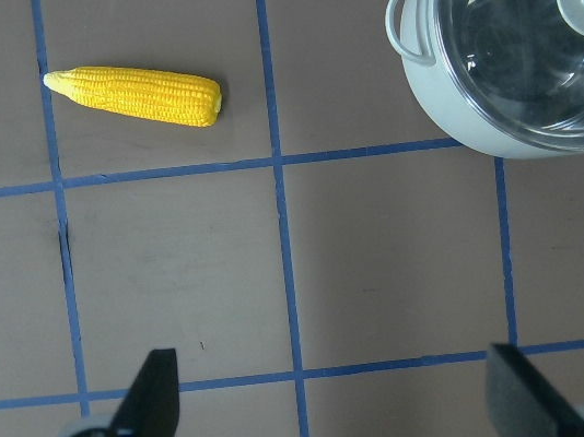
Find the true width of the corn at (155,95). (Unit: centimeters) Something like 4.6 centimeters.
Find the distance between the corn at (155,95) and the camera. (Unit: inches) 19.7 inches, roughly.
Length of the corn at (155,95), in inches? That's around 7.3 inches.
